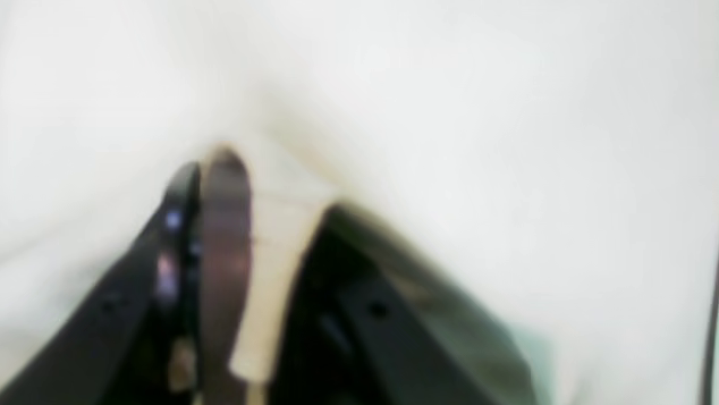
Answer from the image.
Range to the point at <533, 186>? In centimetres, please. Looks like 18.7 centimetres.
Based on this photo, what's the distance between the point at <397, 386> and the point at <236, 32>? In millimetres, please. I'd say 153 millimetres.
